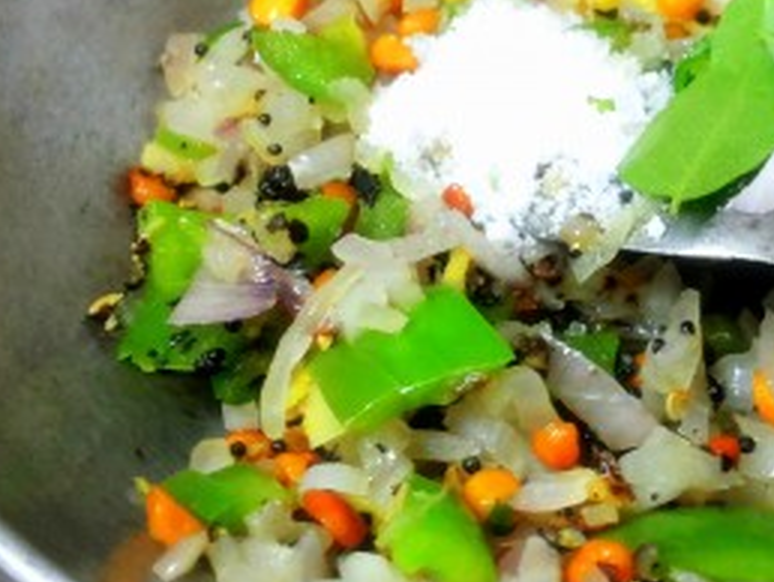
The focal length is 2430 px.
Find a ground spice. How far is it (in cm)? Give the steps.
Position in the image: (517, 118)
Opposite edges: (370, 106), (643, 127)
Span in pixels = √((643 - 370)² + (127 - 106)²) = 274 px
True span ≈ 4.3 cm
Distance from the camera = focal length · true span / span in pixels = 2430 · 4.3 / 274 = 38.1 cm
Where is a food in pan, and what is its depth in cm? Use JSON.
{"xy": [529, 169], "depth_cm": 37.6}
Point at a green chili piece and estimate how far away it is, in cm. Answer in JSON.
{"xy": [739, 547], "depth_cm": 34.4}
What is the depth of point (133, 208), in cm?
39.1
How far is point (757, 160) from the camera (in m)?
0.368
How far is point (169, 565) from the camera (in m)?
0.335
